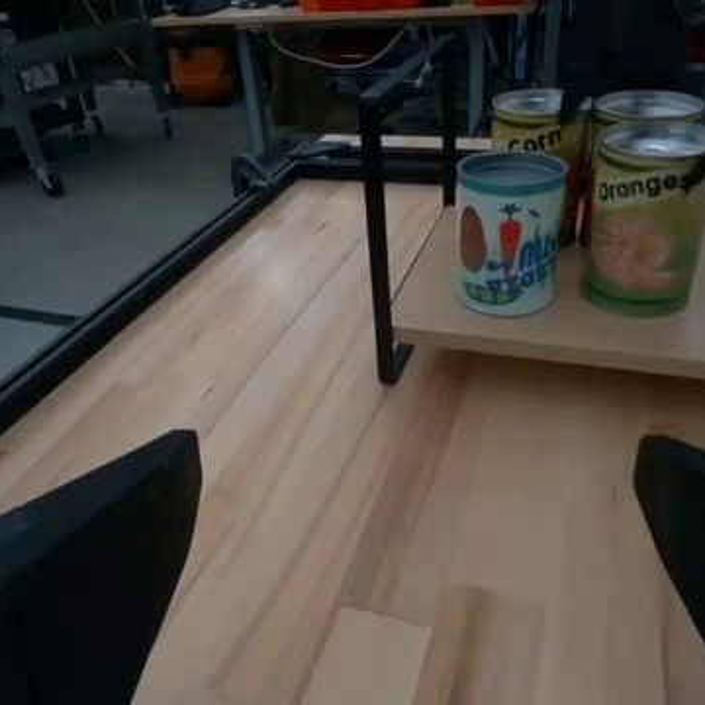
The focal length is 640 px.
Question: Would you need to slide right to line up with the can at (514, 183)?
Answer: Yes.

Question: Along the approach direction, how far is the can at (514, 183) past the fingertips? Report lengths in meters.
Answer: 0.28

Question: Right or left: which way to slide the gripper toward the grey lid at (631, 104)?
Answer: right

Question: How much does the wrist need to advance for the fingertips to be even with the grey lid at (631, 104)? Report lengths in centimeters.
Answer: 32

